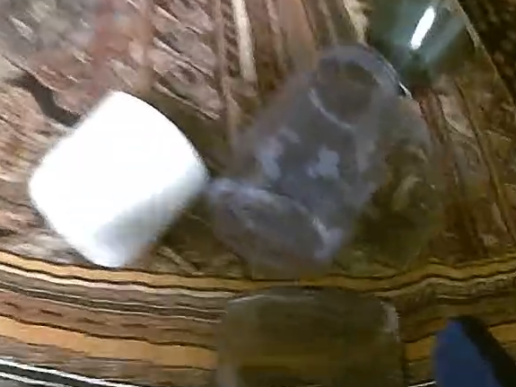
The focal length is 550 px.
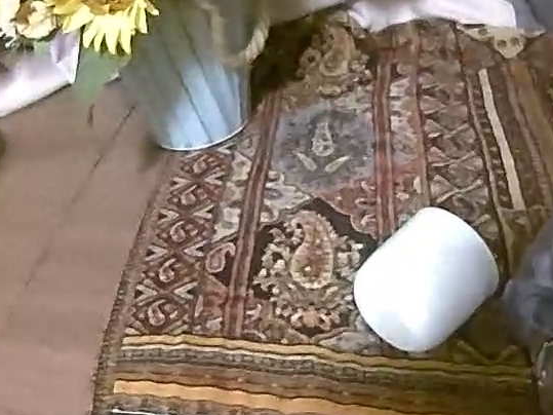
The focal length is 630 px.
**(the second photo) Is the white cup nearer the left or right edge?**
Right

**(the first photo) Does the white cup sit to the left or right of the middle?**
Left

